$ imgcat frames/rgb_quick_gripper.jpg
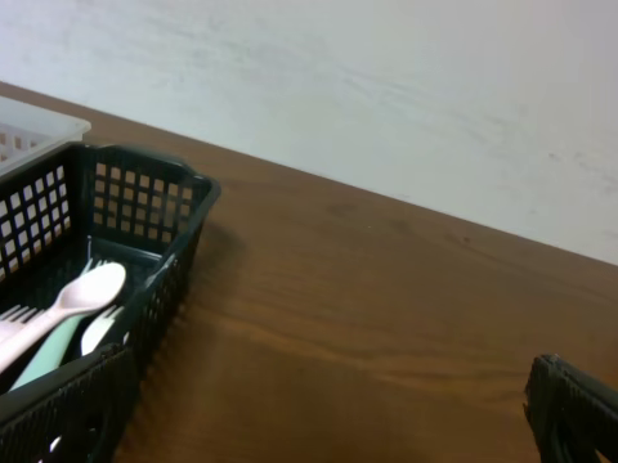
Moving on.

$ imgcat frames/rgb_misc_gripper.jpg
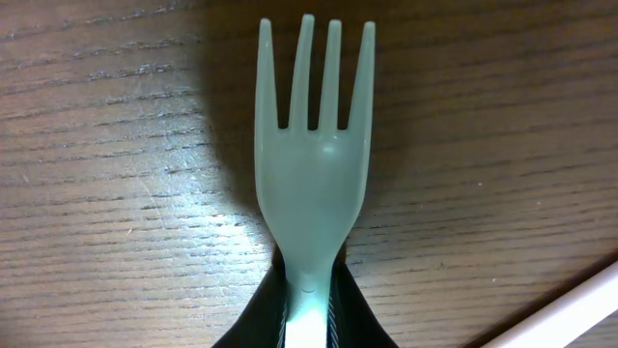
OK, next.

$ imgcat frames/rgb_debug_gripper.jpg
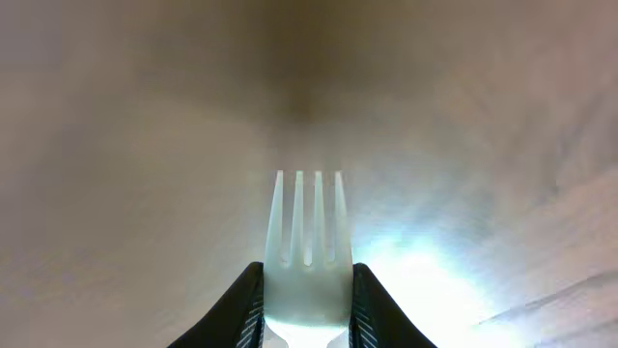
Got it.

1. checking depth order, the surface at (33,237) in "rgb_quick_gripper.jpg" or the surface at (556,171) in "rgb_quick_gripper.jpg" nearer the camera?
The surface at (33,237) in "rgb_quick_gripper.jpg".
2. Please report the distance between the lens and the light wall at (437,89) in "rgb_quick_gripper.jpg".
Roughly 20.9 in.
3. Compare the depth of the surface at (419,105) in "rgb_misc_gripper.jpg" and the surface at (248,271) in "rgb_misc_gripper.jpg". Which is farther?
The surface at (248,271) in "rgb_misc_gripper.jpg".
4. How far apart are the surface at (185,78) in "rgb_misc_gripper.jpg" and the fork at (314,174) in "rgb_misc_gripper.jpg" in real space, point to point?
Roughly 1.4 in.
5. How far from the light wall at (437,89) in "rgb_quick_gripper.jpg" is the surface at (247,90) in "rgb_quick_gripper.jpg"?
Roughly 9.9 in.
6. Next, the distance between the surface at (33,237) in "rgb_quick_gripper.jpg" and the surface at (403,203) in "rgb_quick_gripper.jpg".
Roughly 17.9 in.
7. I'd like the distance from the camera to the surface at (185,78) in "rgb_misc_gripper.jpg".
Roughly 2.6 in.
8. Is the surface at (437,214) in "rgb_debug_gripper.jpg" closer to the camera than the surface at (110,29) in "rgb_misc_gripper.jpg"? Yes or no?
No.
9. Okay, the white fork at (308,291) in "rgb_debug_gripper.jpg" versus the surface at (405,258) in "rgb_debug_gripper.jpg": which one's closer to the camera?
The white fork at (308,291) in "rgb_debug_gripper.jpg".
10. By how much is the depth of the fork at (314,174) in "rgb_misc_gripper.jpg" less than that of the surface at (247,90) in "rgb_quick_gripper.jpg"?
19.4 in.
